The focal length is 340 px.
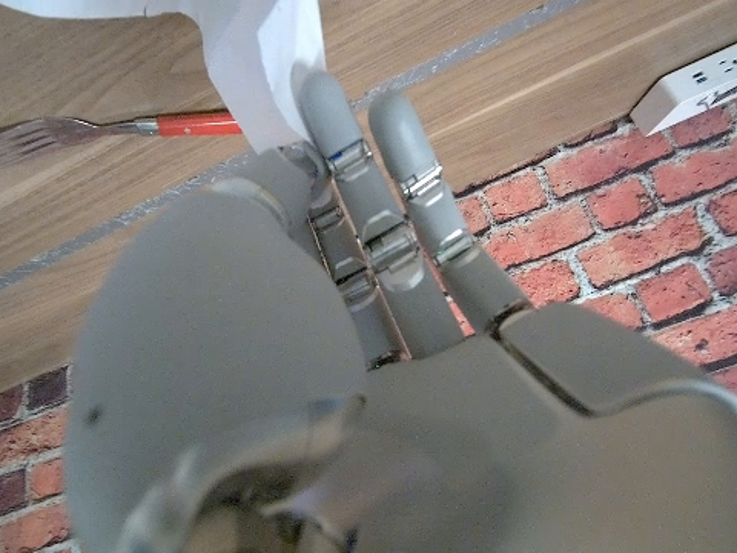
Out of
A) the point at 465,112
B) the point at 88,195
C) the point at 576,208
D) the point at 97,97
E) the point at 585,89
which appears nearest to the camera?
the point at 97,97

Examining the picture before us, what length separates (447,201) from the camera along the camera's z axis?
0.387 feet

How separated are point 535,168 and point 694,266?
257 millimetres

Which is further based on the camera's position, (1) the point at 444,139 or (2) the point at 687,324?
(2) the point at 687,324

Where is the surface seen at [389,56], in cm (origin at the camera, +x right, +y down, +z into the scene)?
(1.6, -17.0, 29.4)

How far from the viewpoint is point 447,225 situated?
0.12 m

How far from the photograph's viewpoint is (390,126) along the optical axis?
111 mm

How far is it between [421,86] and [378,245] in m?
0.28

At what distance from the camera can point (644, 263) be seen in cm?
53.3

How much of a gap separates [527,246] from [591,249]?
0.09 m

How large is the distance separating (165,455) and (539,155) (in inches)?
25.83

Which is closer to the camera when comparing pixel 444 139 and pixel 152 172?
pixel 152 172

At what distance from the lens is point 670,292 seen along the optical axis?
1.707 feet

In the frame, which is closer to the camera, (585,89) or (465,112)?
(465,112)

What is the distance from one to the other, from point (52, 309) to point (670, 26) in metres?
0.81

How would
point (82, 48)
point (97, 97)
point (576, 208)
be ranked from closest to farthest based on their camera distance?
1. point (82, 48)
2. point (97, 97)
3. point (576, 208)

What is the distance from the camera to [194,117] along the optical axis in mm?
259

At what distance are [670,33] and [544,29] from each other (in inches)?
8.38

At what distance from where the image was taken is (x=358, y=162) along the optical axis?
0.12 m

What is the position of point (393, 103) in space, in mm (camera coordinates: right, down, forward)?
(8, -50, 110)

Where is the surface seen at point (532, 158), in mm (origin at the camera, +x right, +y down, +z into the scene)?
(267, -177, 585)

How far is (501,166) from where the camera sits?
569mm

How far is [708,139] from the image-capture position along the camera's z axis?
57.5 centimetres
